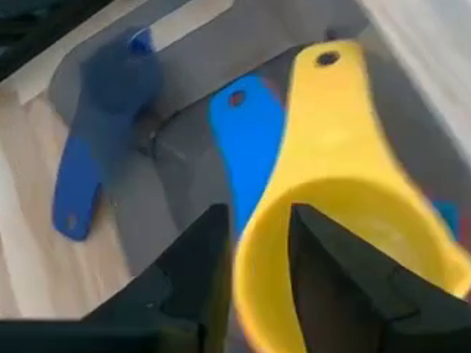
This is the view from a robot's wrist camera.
- left/right shift for the yellow cup @ (337, 172) (centimetres; use signs: + is right): 3.5
- the yellow cup @ (337, 172) distance along gripper axis (centimetres): 6.5
